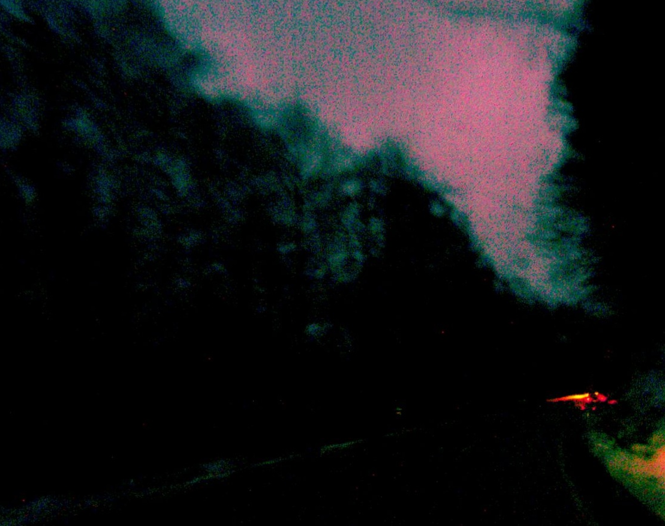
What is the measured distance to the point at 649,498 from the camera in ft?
21.8

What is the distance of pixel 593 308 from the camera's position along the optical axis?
29.8 meters

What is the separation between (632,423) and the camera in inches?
448

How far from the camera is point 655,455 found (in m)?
8.92

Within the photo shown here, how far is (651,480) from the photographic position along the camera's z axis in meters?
8.05

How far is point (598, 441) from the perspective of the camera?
14551mm
